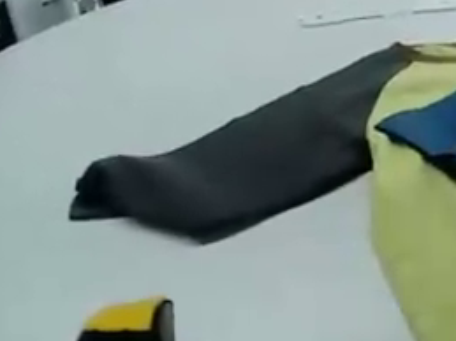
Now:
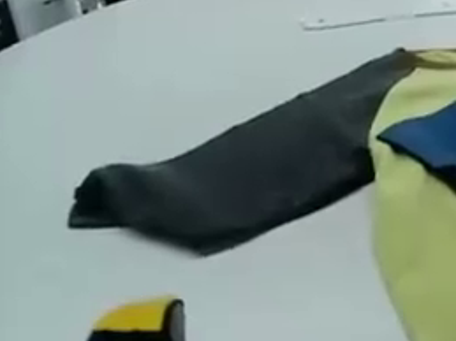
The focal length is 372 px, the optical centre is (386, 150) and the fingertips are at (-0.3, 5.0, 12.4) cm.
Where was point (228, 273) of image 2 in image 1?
[226, 261]
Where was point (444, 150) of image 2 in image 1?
[441, 139]
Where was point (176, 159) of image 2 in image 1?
[176, 150]
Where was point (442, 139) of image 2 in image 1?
[439, 129]
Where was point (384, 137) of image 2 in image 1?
[382, 127]
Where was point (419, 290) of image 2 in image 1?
[417, 276]
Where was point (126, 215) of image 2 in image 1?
[127, 205]
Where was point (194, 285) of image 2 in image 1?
[192, 275]
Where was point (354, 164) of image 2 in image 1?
[352, 153]
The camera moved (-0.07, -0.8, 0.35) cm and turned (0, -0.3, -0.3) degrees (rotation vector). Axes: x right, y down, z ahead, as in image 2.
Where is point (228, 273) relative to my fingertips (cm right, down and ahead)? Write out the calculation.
Match in image 1: (226, 261)
Lens distortion: too large to triangulate
Depth by eye ≈ 21.2 cm
Right of the camera ≈ -10.1 cm
Down from the camera ≈ 7.8 cm
From the fingertips = (right, down, depth) − fingertips = (-10.1, 7.8, 21.2) − (-0.3, 5.0, 12.4) = (-9.8, 2.8, 8.8) cm
Is that point where the fingertips would close? no
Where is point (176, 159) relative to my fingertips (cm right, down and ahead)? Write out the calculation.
Match in image 1: (176, 150)
Lens distortion: large, but it mostly cancels out here
Corrected for the turn = (176, 150) rotated by (0, 0.3, 0.3) degrees = (179, 149)
Parallax in y = 149 − 159 = -10 px
Pixels from centre = 149 − 150 = -1 px
Depth = (focal length × move down − pixels from centre × move ahead) ÷ parallax = (372 × (-0.8) − (-1) × 0.35) ÷ (-10) = (-297.6 − (-0.35)) ÷ (-10) = -297.25 ÷ (-10) = 29.7 cm
Right of the camera ≈ -18.8 cm
Down from the camera ≈ 0.8 cm
From the fingertips = (right, down, depth) − fingertips = (-18.8, 0.8, 29.7) − (-0.3, 5.0, 12.4) = (-18.5, -4.2, 17.3) cm
Is that point where the fingertips would close? no
